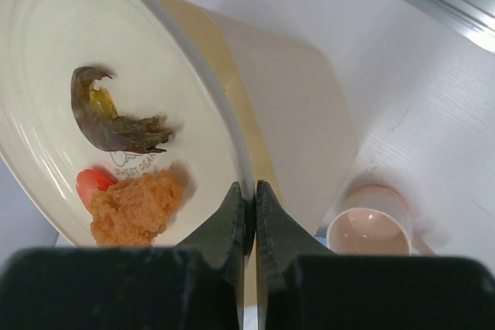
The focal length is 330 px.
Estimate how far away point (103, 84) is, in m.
0.165
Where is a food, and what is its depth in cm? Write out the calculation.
Location: (116, 133)
Endpoints: (71, 84), (151, 152)
Size in pixels = √((151 - 71)² + (152 - 84)²) = 105 px
Real size ≈ 5.4 cm
Distance from the camera = focal length × real size / size in pixels = 330 × 5.4 / 105 = 17.0 cm
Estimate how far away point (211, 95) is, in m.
0.110
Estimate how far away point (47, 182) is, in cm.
21.6
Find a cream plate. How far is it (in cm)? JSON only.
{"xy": [52, 16], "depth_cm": 15.6}
